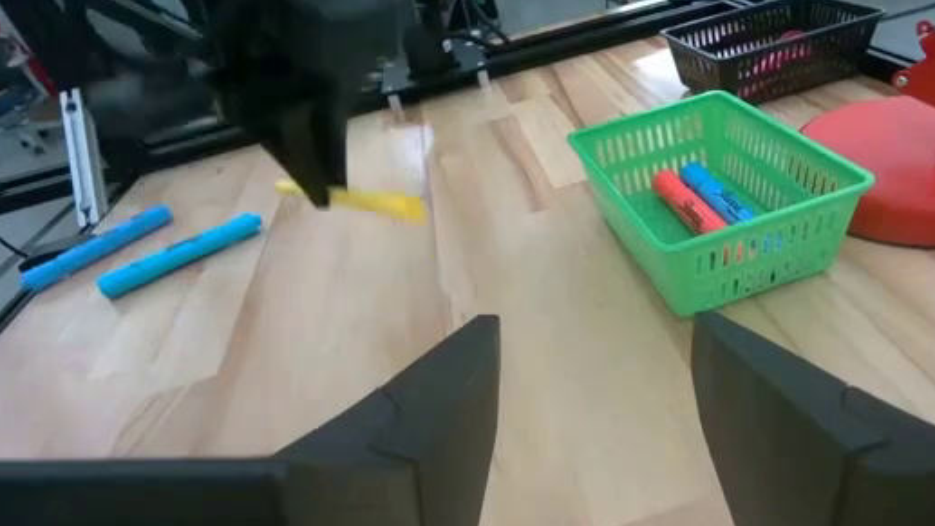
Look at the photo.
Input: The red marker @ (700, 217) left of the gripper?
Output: No
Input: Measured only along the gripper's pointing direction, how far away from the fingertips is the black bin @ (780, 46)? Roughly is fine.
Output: 41 cm
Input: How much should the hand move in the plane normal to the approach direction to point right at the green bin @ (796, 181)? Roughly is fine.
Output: Right: 13 cm; down: 3 cm
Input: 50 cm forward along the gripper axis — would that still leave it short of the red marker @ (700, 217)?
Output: No
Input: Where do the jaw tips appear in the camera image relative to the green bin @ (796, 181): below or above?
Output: Below
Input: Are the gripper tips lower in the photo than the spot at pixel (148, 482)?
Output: No
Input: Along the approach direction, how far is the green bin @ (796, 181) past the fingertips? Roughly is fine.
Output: 22 cm
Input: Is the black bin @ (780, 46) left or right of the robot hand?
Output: Right
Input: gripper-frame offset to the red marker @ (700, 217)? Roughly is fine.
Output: Right: 8 cm; down: 5 cm; forward: 23 cm
